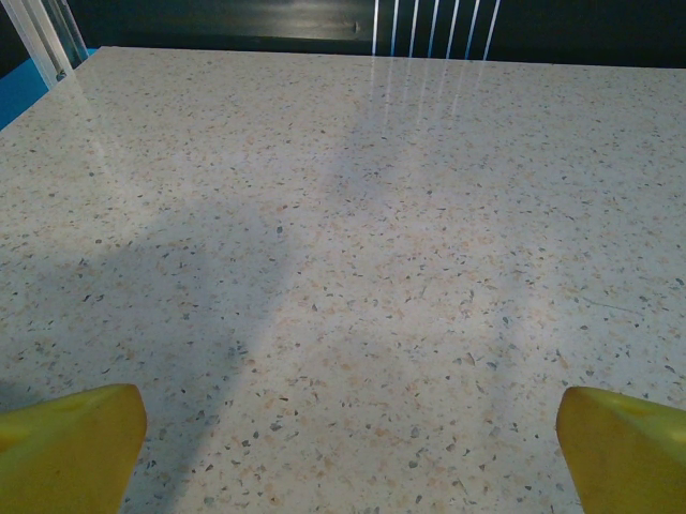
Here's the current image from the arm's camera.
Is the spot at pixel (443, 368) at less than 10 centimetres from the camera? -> no
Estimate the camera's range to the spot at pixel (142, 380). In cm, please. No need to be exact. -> About 17 centimetres.
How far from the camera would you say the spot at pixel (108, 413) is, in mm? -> I'd say 81 millimetres.
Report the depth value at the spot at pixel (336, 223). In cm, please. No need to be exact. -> Somewhere near 24 centimetres.
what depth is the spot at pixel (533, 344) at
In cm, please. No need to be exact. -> 19 centimetres.
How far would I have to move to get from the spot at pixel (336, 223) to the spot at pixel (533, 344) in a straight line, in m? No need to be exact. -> The distance is about 0.12 metres.
